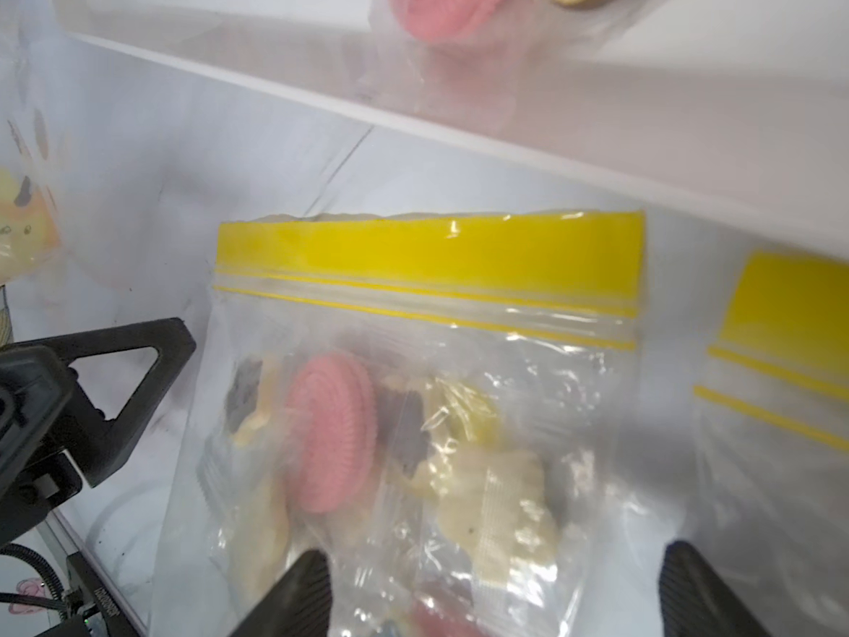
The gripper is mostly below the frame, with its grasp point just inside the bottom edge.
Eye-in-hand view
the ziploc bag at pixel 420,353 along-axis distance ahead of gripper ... 2 inches
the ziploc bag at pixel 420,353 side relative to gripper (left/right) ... left
